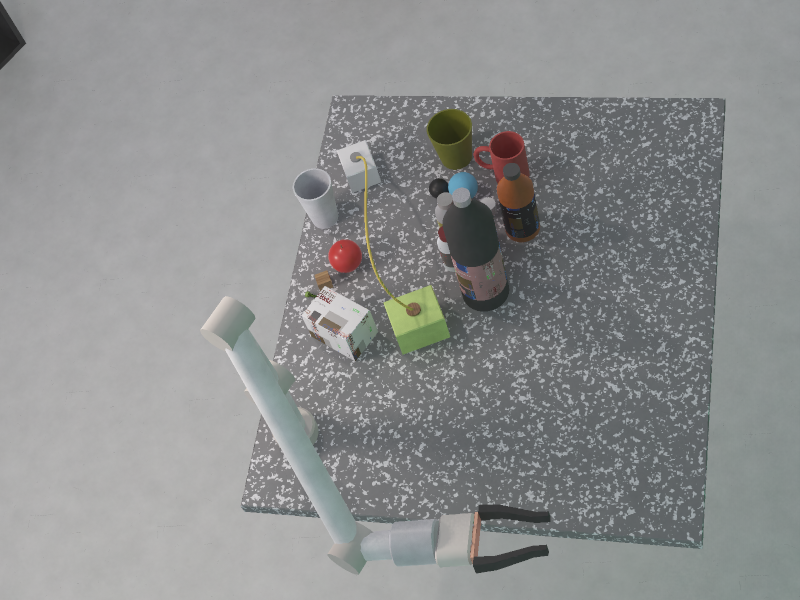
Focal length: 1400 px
how far between the bottle at (475,252) and the box at (340,323)
In feet, please.
Answer:
~1.0ft
Tell me the distance between the camera and the ball at (463,182). In feet, please.
Answer:
~8.7ft
What's the z-distance of the spot at (330,212) from the camera, in feet?
Answer:
~8.8ft
Which is closer to the camera if you compare the box at (340,323) and the spot at (484,566)?
Answer:
the spot at (484,566)
Nearer to camera: the spot at (290,227), or the bottle at (475,252)?
Answer:
the bottle at (475,252)
